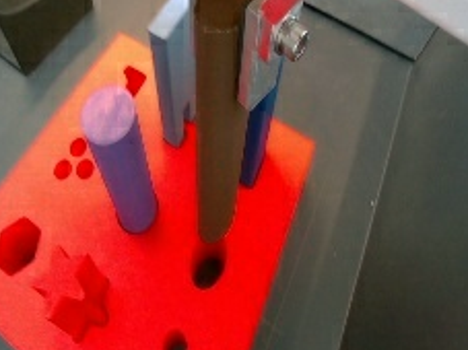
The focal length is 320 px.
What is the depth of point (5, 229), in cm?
26.0
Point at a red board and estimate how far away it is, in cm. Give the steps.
Location: (157, 311)
Edge pixels: (15, 168), (262, 308)
Apparent size = sqrt((262 - 15)**2 + (308 - 168)**2) = 284 px
Physical size ~ 22.8 cm
Distance from the camera = focal length * physical size / apparent size = 320 * 22.8 / 284 = 25.7 cm
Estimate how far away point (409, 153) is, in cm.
32.1
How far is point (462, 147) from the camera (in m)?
0.255
